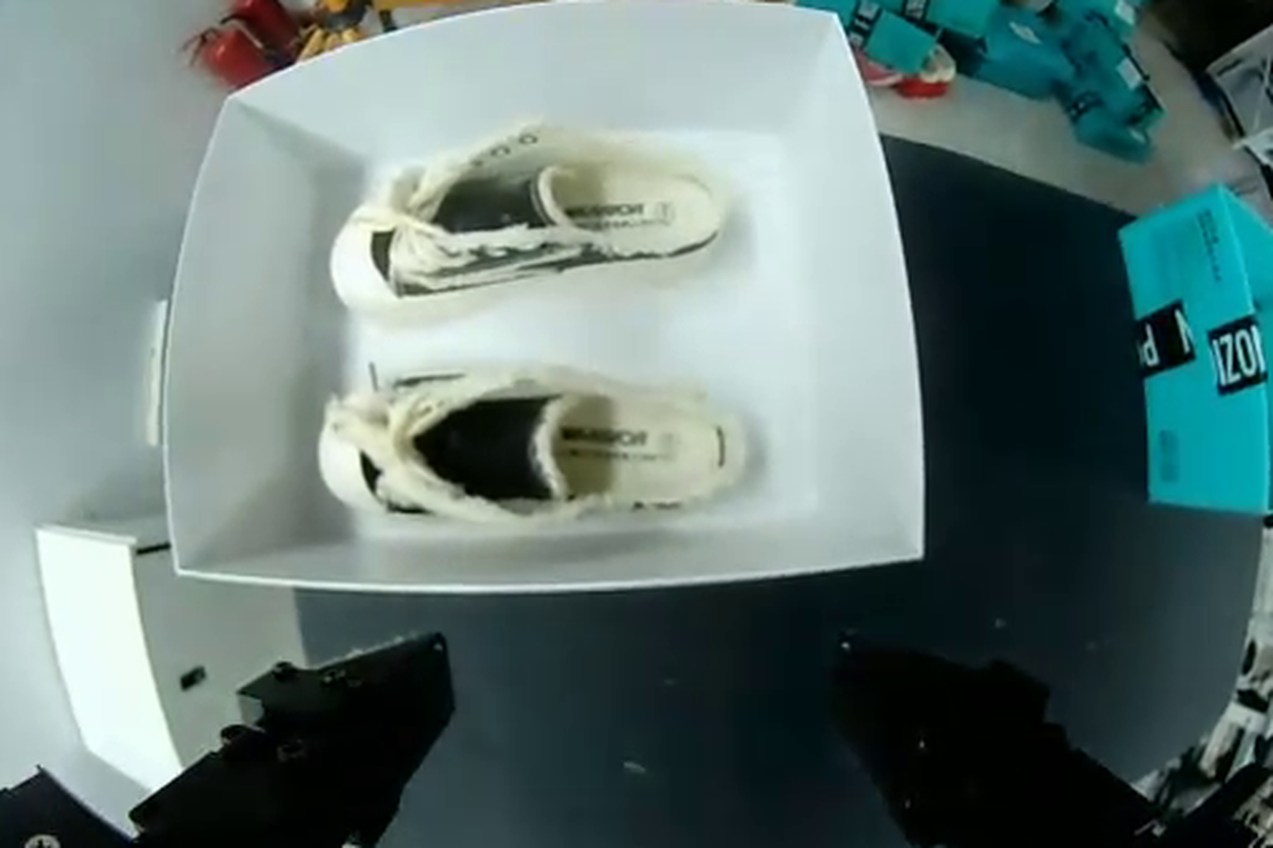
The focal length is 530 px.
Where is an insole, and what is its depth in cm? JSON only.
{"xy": [627, 451], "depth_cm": 31.4}
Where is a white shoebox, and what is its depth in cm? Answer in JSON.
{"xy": [793, 330], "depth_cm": 33.9}
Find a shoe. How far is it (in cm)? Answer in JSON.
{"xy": [491, 446], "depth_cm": 27.1}
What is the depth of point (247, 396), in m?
0.273
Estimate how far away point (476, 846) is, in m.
0.348
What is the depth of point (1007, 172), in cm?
34.4
